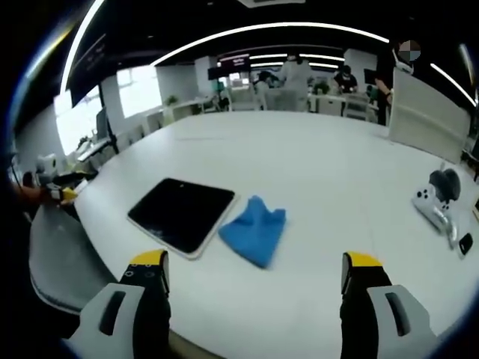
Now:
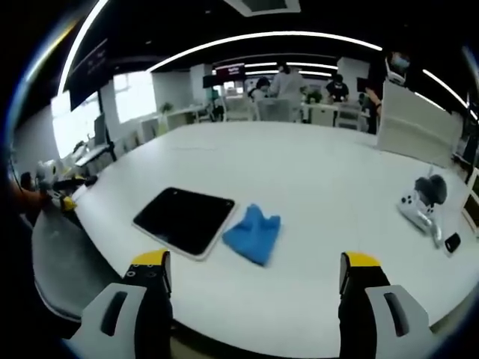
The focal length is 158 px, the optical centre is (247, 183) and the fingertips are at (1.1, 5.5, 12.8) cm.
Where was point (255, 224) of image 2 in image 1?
[256, 218]
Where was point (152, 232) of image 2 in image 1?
[145, 227]
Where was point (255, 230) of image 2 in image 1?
[257, 225]
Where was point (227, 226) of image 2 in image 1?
[225, 219]
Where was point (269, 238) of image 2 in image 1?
[272, 235]
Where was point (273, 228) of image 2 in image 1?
[277, 223]
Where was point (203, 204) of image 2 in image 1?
[201, 195]
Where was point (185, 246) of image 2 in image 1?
[179, 243]
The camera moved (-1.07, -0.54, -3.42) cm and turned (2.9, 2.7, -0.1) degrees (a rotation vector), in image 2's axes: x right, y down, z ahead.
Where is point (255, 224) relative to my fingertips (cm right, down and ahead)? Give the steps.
Match in image 1: (256, 218)
Lens distortion: small
Without the rotation = (256, 218) rotated by (-2.9, -2.7, 0.1) degrees = (249, 226)
Shift in x = 249 - 255 = -6 px, too small to triangulate
Depth by eye ≈ 28.1 cm
Right of the camera ≈ 1.4 cm
Down from the camera ≈ 7.5 cm
From the fingertips = (right, down, depth) - fingertips = (1.4, 7.5, 28.1) - (1.1, 5.5, 12.8) = (0.3, 2.0, 15.3) cm
Between the fingers? no
